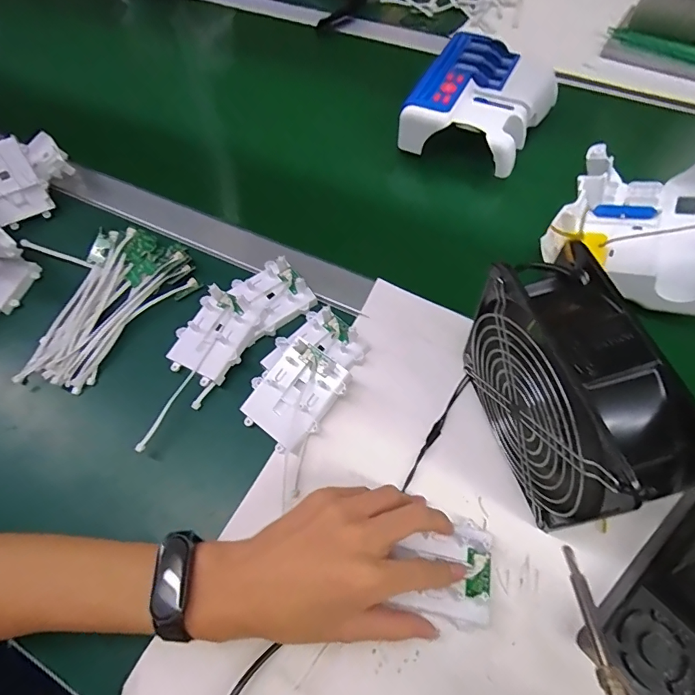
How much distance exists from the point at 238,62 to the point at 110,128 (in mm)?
354

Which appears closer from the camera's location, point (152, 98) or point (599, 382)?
point (599, 382)

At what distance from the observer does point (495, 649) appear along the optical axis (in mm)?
296

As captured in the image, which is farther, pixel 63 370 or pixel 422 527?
pixel 63 370

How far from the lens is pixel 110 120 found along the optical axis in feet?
3.33

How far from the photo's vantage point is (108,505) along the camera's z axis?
14.53 inches

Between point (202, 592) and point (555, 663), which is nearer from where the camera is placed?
point (202, 592)

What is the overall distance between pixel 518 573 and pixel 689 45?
0.68 m

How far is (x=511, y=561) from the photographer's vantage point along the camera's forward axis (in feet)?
1.06

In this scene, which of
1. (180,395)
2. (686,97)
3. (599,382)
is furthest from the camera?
(686,97)

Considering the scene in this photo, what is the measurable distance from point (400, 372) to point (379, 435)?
66 mm

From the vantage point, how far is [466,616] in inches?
11.50

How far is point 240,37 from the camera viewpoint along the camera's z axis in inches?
33.83

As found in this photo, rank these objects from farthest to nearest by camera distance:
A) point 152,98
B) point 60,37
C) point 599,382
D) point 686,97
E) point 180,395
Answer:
point 152,98 → point 60,37 → point 686,97 → point 180,395 → point 599,382

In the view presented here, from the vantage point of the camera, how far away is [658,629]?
29.3 centimetres

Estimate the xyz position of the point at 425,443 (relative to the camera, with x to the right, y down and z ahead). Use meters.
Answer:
(0.064, 0.078, 0.361)

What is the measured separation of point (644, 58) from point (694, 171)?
227mm

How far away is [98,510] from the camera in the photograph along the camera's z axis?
14.44 inches

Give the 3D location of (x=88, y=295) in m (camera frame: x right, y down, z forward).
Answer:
(-0.256, -0.051, 0.438)

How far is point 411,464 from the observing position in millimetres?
355

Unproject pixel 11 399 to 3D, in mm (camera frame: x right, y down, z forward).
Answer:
(-299, 46, 394)

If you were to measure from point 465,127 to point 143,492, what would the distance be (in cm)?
48.1
